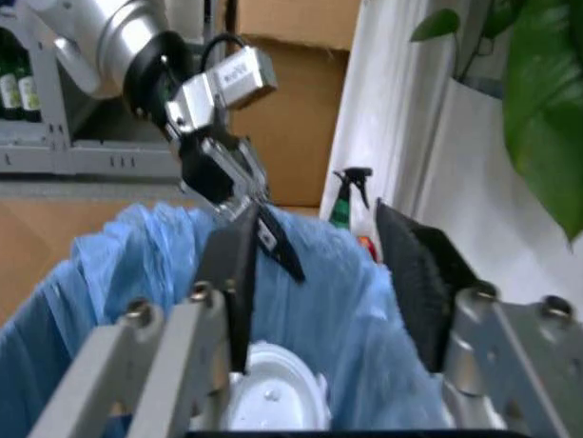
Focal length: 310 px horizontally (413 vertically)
Point (474, 153) closer than point (216, 168)? Write 1 for yes and 0 for no.
0

Let me know the depth of the bin at (270, 398).
27.4 cm.

how far away is point (523, 192) from the camera in this shot
38.1 cm.

Please tell me whether point (355, 360) or point (469, 210) is farther from the camera.
Point (469, 210).

which of point (348, 20) and point (500, 255) does the camera see from farther away
Point (348, 20).

Please give distance of the bin at (270, 398) from point (216, 168).
15.9 cm.

